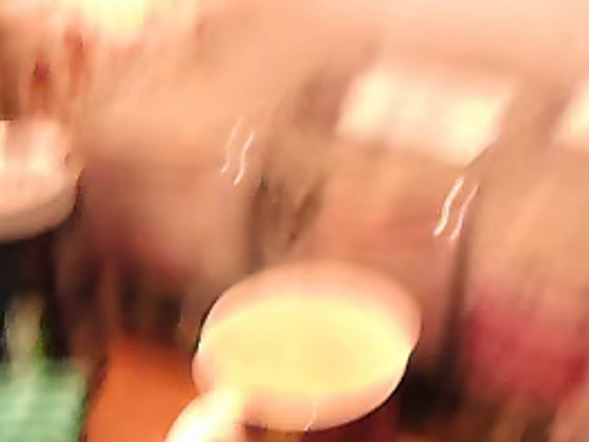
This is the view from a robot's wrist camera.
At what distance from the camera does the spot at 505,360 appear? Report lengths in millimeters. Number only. 401
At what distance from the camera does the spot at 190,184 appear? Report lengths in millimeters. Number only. 458
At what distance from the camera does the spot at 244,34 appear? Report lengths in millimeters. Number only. 579
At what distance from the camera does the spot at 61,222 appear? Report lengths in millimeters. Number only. 436
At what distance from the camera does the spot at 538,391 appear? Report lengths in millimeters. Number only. 395
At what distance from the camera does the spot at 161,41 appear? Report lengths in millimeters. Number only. 576
